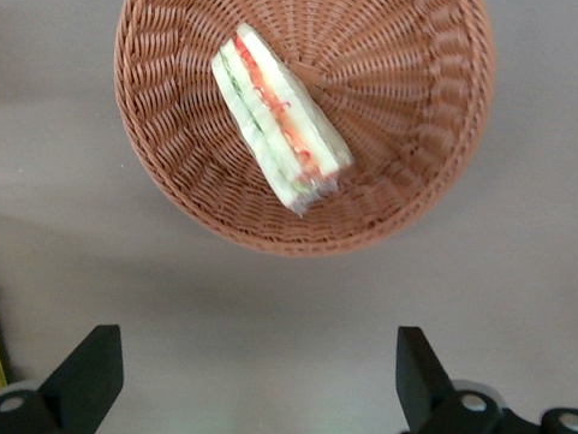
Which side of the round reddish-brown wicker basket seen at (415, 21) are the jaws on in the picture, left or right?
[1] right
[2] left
2

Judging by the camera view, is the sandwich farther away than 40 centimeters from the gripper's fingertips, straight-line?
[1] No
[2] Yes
1

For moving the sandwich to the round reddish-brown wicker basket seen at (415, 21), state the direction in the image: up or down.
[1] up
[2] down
1

